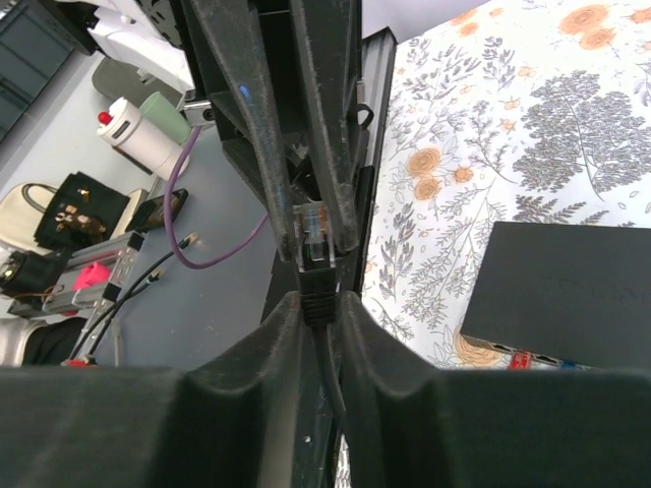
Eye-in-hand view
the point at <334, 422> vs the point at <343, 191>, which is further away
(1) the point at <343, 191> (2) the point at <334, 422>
(2) the point at <334, 422>
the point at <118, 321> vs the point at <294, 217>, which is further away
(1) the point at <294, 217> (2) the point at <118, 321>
(2) the point at <118, 321>
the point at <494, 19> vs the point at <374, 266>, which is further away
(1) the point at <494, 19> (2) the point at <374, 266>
(1) the point at <494, 19>
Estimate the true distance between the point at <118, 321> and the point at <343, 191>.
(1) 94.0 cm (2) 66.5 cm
(2) 66.5 cm
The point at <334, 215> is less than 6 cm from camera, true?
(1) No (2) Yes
(1) No
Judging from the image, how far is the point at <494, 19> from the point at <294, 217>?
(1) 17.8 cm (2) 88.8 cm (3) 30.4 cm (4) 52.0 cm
(4) 52.0 cm
